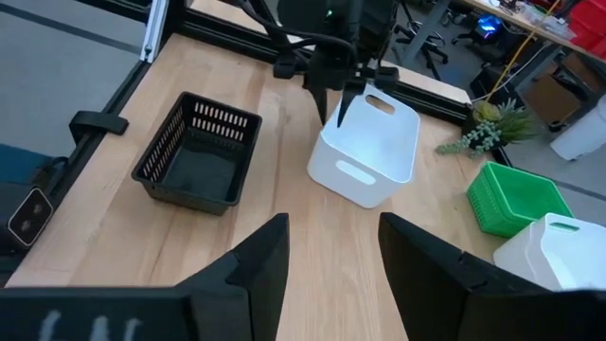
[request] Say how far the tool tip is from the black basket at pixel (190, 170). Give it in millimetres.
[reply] About 331 millimetres from the black basket at pixel (190, 170).
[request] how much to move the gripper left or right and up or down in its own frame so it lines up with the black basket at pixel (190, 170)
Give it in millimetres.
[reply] The sideways and vertical offset from the gripper's axis to the black basket at pixel (190, 170) is 161 millimetres to the left and 83 millimetres down.
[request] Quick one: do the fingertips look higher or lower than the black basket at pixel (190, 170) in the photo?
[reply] In the photo, the fingertips appear lower than the black basket at pixel (190, 170).
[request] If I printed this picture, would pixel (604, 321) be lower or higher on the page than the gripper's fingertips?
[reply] In the picture, pixel (604, 321) appears lower than the gripper's fingertips.
